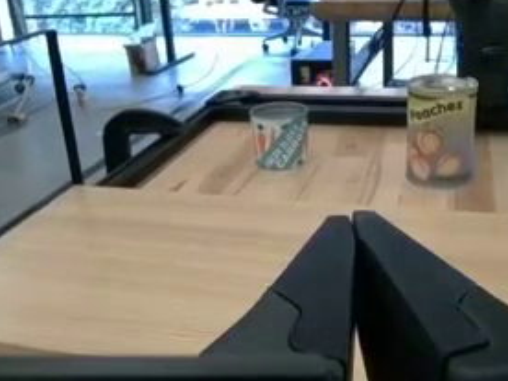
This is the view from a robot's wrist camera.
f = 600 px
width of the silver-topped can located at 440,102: 2.4 in.
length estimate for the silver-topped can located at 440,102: 4.2 in.
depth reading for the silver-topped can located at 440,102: 21.9 in.
